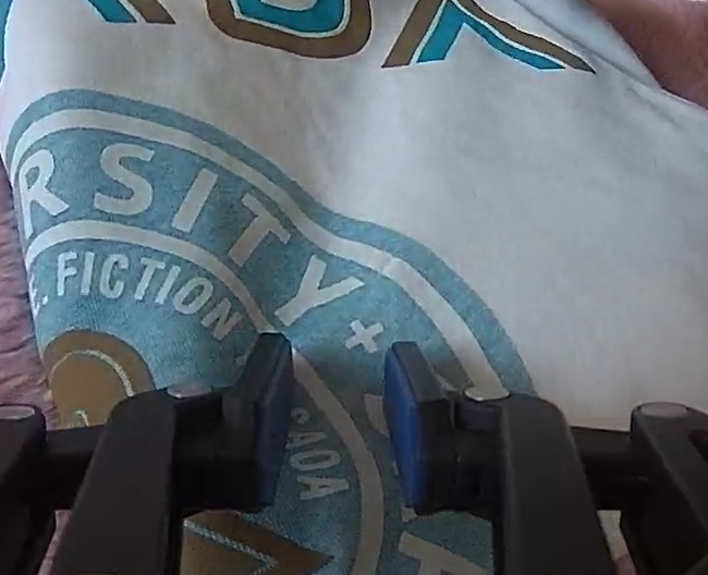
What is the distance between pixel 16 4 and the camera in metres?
0.199

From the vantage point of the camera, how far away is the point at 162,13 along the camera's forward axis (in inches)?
8.22

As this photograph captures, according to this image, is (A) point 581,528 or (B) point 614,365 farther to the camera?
(B) point 614,365

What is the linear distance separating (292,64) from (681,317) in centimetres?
12.0

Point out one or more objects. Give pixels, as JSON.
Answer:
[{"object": "white shirt", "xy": [287, 117]}]

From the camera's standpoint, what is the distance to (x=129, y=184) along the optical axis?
0.171m

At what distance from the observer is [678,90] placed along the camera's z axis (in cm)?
31.4

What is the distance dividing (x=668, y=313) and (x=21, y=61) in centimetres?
17.1

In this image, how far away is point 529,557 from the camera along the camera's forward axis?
70 mm

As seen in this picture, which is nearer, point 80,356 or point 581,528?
point 581,528

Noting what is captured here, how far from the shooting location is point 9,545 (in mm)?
78

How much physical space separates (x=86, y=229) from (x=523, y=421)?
106 millimetres

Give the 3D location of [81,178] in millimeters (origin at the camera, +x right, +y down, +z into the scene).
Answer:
(-60, -23, 170)

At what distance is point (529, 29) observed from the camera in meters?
0.256

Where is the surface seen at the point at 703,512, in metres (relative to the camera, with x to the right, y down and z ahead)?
(0.034, 0.023, 0.073)

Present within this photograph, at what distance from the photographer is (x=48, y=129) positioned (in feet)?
0.577

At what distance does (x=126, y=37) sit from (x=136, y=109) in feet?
0.093
